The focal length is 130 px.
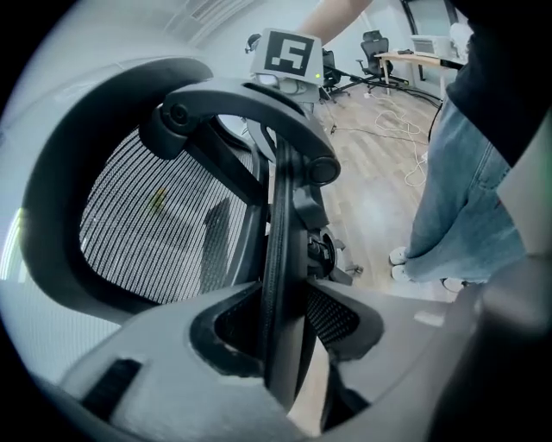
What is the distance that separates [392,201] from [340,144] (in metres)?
1.015

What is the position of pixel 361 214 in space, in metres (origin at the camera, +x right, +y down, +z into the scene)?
(0.703, -0.043, 0.988)

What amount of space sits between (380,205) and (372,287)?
64.9cm

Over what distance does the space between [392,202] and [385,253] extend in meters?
0.439

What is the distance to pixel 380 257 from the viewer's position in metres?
0.777

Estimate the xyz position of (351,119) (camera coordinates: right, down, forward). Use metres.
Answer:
(1.123, -1.540, 1.553)

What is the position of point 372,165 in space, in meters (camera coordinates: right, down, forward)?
(0.956, -0.554, 1.104)

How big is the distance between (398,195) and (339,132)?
1.267 meters

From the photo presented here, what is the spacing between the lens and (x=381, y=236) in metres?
0.832

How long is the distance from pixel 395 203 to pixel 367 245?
0.439 metres

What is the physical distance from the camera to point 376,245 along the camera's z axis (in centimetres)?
82.9

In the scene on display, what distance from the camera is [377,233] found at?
85.9 cm

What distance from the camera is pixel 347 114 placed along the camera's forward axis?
5.442 feet

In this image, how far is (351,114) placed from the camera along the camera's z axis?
160.6 cm

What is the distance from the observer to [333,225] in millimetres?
1086

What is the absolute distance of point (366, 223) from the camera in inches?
36.90

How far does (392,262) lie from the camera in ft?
2.344
